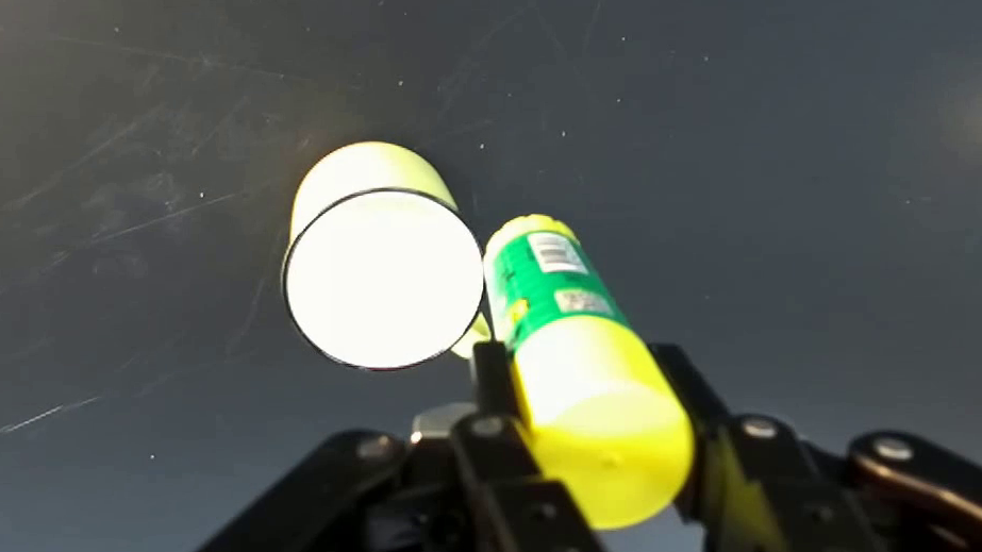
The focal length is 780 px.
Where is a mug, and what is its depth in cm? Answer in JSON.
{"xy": [385, 277], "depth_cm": 35.8}
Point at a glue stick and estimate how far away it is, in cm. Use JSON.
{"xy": [561, 289], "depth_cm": 17.0}
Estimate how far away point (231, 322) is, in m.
0.458
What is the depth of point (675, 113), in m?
0.435
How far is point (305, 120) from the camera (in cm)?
40.6
